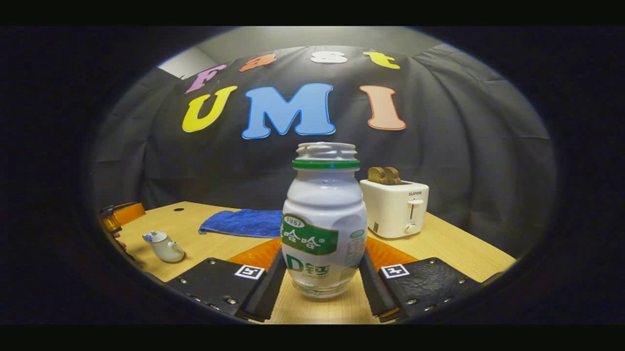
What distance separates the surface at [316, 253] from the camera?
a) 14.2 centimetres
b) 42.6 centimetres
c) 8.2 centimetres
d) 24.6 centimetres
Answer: c
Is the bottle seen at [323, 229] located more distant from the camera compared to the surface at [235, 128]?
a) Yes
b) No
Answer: b
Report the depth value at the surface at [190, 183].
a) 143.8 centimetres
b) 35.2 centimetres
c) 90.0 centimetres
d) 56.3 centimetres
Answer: d
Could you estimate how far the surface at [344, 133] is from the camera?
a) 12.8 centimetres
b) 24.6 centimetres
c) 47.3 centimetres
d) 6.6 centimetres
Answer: c
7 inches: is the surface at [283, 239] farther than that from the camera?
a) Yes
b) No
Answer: b
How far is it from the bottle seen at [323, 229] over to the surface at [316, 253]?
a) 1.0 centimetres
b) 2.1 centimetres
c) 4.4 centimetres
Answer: b
